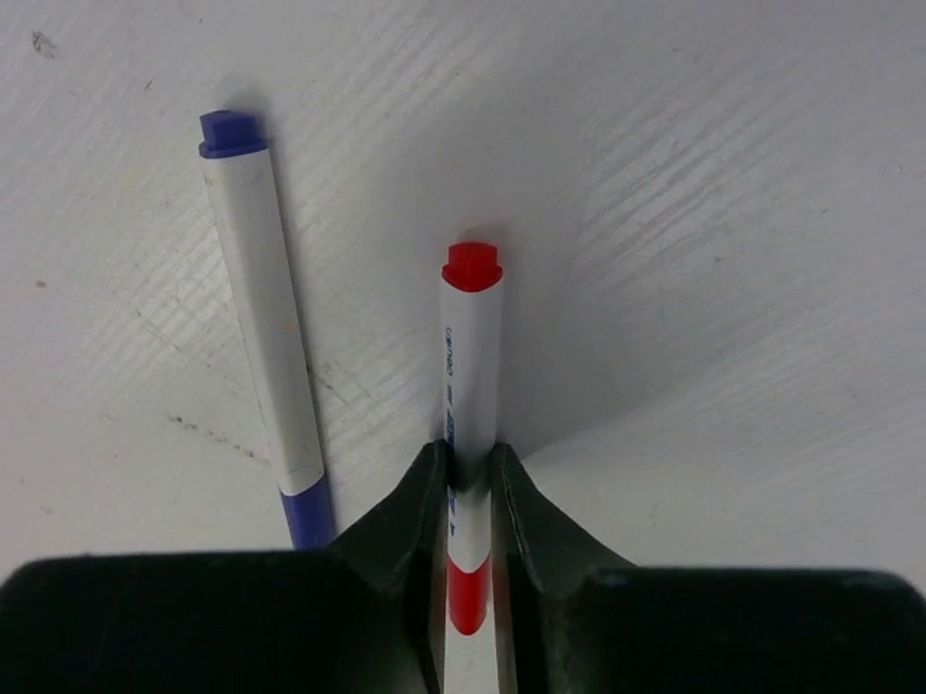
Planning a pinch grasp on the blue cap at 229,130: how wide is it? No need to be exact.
0.01 m
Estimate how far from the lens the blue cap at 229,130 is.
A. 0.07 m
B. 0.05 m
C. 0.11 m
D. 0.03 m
C
